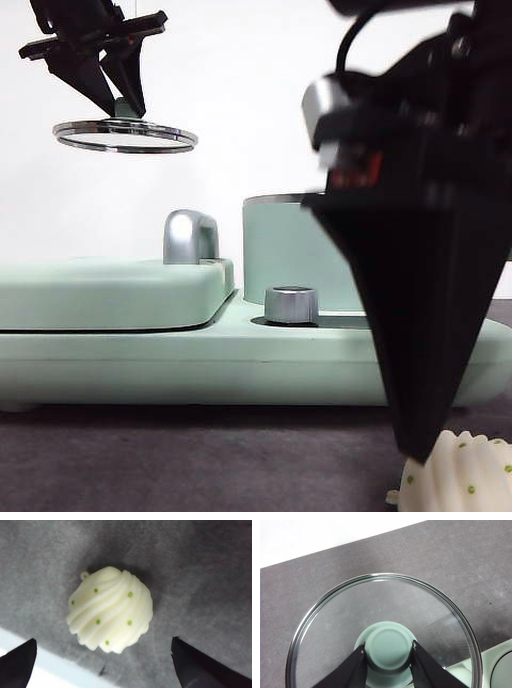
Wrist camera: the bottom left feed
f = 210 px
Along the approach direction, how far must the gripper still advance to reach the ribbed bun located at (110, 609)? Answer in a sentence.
Depth-wise, along the approach, the ribbed bun located at (110, 609) lies in front of the fingers by 0.012 m.
